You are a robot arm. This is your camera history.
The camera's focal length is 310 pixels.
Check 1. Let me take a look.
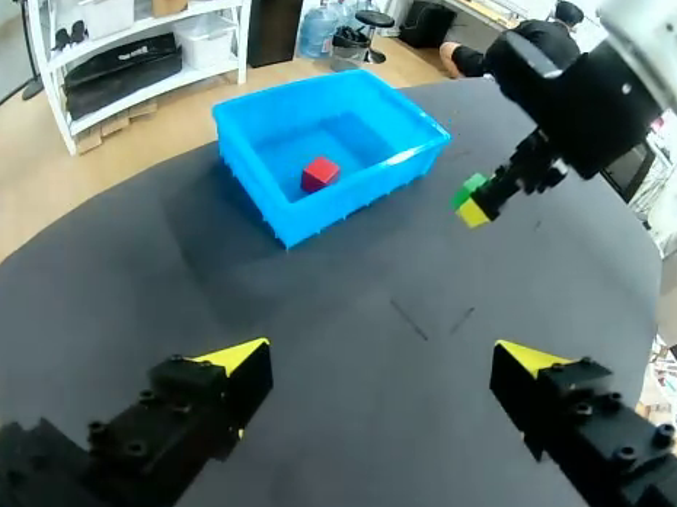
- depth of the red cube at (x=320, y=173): 31 cm
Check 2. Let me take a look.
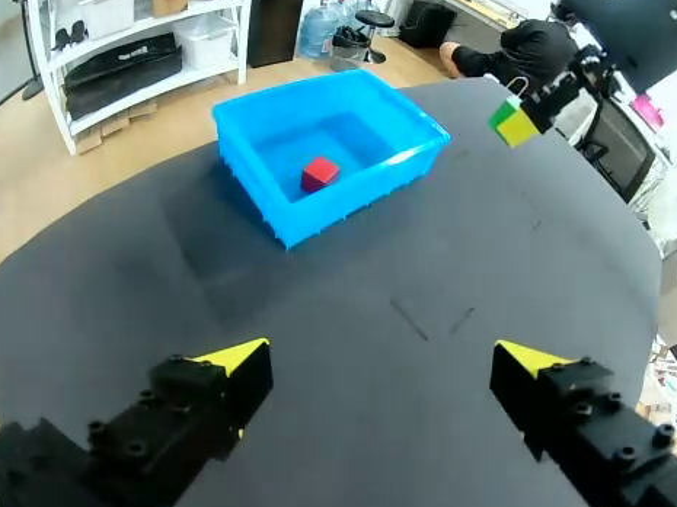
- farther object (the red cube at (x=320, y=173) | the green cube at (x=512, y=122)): The red cube
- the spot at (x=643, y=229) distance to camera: 48 cm
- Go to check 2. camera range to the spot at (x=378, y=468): 20 cm
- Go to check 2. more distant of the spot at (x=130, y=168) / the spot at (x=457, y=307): The spot at (x=130, y=168)
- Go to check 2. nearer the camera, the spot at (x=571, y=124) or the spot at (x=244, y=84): The spot at (x=244, y=84)
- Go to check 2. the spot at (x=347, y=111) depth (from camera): 42 cm
